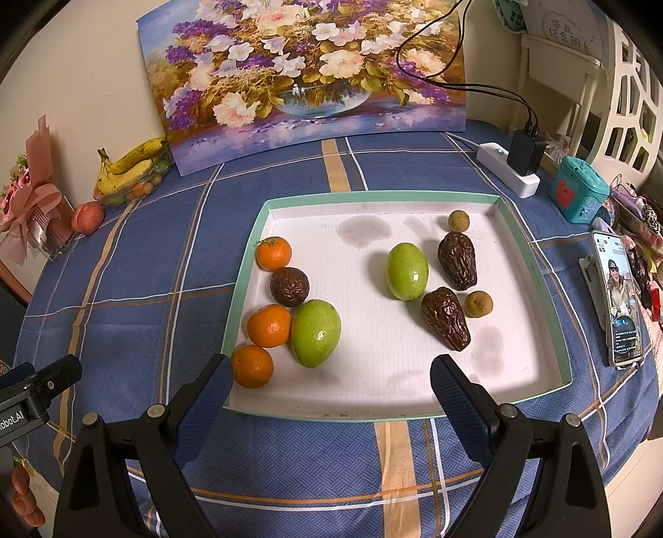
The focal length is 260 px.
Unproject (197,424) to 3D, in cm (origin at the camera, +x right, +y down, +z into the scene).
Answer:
(-4.5, 5.0, 6.6)

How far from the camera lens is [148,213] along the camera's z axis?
38.6cm

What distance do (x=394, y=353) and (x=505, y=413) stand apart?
0.143m

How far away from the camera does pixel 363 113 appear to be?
0.410 m

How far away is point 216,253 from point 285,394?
0.191 meters

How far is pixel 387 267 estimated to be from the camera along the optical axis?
0.225 meters

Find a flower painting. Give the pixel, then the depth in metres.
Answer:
(305, 66), 0.345 metres

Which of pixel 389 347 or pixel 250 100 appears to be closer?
pixel 389 347

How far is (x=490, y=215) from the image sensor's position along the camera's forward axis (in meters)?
0.284

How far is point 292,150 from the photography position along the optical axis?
42.5 centimetres

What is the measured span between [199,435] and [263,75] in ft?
1.602

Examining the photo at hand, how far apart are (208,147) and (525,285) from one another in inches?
21.34

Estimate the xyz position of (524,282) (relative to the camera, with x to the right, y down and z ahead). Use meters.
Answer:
(0.205, 0.011, 0.221)

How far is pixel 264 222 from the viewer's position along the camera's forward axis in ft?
0.946

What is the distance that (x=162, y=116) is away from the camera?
14.06 inches

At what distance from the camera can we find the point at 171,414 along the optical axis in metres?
0.060

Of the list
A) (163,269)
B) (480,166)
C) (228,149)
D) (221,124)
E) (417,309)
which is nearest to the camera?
(417,309)

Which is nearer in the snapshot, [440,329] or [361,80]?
[440,329]

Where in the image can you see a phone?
(619, 299)
